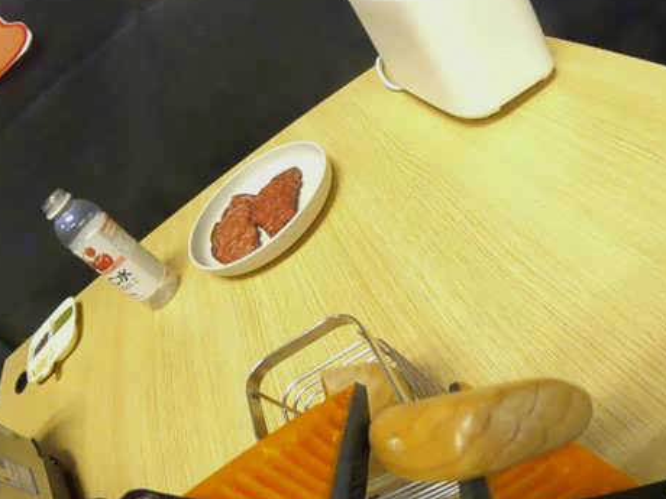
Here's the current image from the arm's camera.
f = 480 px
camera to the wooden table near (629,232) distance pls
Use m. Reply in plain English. It's roughly 0.25 metres from the lens.
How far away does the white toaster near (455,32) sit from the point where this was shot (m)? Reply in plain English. I'd estimate 0.33 metres.
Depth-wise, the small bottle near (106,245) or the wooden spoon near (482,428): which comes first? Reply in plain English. The wooden spoon, it seems.
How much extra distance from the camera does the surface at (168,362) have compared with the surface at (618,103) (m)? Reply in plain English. That's about 0.14 metres.
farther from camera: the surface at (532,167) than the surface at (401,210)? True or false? False.
